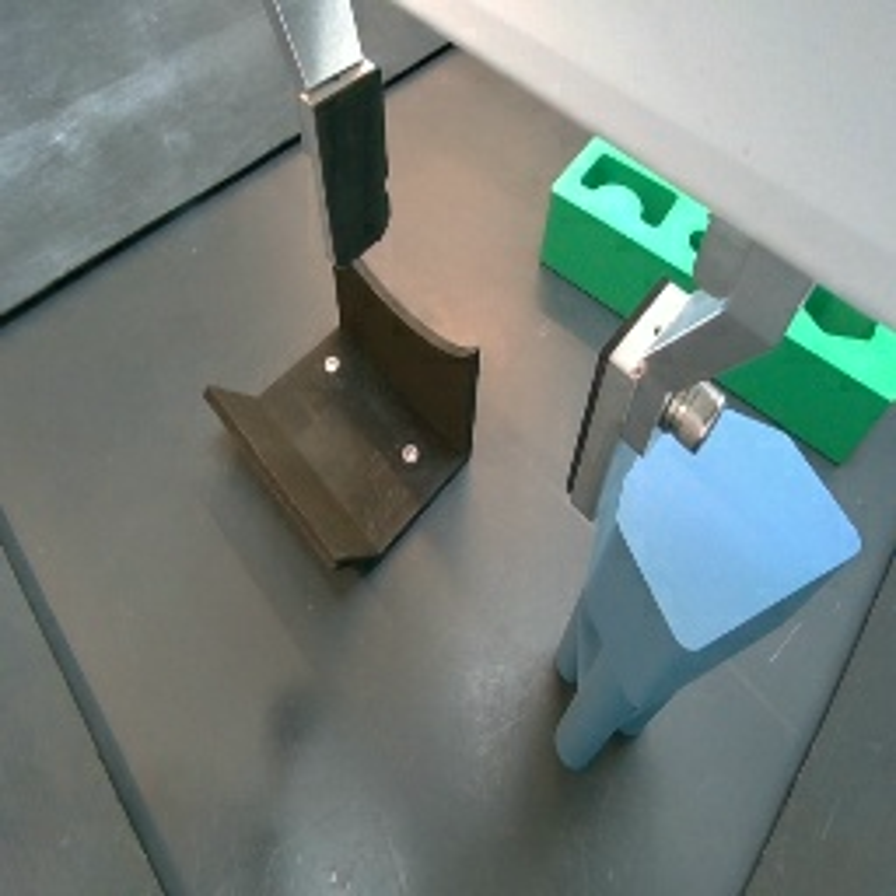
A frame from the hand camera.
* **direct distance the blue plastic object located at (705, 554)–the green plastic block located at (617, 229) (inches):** 10.2
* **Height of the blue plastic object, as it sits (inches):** 5.9
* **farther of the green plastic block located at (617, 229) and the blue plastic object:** green plastic block
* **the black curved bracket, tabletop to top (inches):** 2.4
